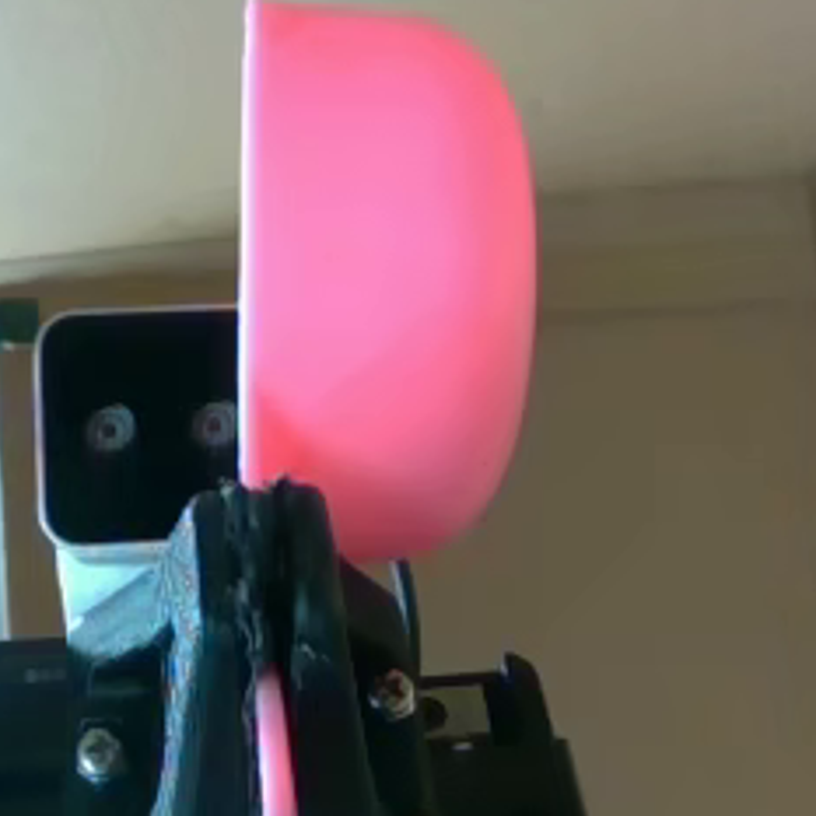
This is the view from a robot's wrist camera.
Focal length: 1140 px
### Length of the pink scoop at 383,159?
Roughly 62 millimetres

### In the real world, how wide is the pink scoop at 383,159?
Roughly 31 millimetres

